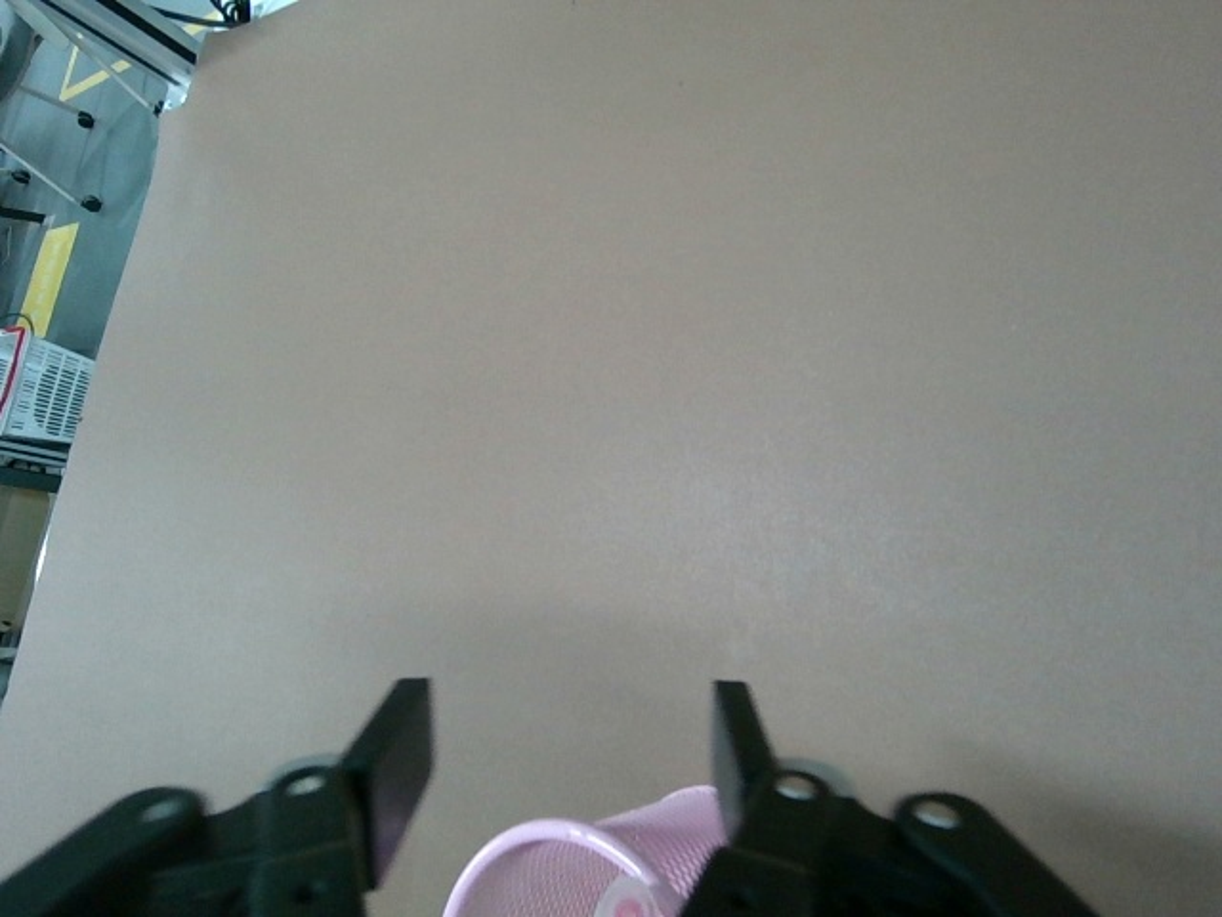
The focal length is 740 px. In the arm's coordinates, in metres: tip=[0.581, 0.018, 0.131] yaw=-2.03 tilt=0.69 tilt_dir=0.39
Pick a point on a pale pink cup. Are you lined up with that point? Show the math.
Pale pink cup: at (575, 870)
Going straight down, the gripper lands at: (785, 737)
Offset right in the picture: about -0.044 m
Offset up in the picture: about -0.036 m
Picture right, in the arm's axes = (cos(yaw), sin(yaw)) = (cos(-2.03), sin(-2.03)) = (-0.443, -0.896)
Picture up, in the arm's axes = (-sin(yaw), cos(yaw)) = (0.896, -0.443)
Move = offset right * picture right + offset up * picture up = -0.044 * (-0.443, -0.896) + (-0.036) * (0.896, -0.443) = (-0.013, 0.055) m
New position = tip + move = (0.581, 0.018) + (-0.013, 0.055) = (0.568, 0.073) m
Length of the move = sqrt((-0.013)^2 + 0.055^2) = 0.057 m
Lined up (within 0.02 m)? 0.057 >= 0.02, so no
